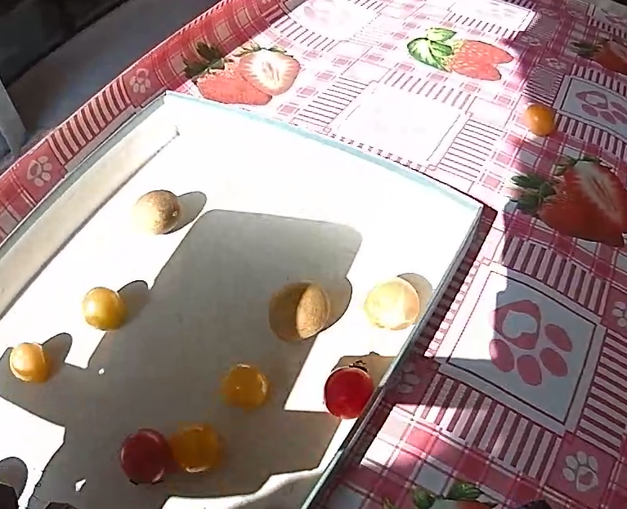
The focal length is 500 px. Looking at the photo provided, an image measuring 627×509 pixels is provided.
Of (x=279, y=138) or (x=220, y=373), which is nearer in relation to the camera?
(x=220, y=373)

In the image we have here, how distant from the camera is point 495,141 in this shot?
1.040 ft

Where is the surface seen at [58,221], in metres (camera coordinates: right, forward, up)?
(-0.147, 0.268, 0.025)

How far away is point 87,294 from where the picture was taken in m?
0.228

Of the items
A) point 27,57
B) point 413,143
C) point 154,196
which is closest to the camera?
point 154,196

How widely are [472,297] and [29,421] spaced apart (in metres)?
0.228

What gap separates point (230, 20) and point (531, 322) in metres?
0.311

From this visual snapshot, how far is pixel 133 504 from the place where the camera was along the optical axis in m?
0.182

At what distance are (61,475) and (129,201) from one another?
16.6 cm

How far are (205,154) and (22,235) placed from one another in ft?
0.404

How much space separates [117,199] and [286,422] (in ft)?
0.582

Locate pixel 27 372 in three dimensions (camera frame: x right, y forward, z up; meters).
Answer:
(-0.140, 0.212, -0.052)

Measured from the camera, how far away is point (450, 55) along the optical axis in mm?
392

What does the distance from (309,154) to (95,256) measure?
0.433 ft

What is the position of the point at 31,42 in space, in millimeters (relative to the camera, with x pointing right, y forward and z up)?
(-990, 1518, 835)

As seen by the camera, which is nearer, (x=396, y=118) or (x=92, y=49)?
(x=396, y=118)

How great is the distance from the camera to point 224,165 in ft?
0.996

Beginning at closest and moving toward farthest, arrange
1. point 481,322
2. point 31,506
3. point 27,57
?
1. point 31,506
2. point 481,322
3. point 27,57

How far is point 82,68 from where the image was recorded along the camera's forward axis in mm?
1538

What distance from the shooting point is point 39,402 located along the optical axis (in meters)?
0.213

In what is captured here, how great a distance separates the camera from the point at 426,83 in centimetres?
36.1

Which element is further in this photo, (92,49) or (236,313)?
(92,49)

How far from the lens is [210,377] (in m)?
0.218
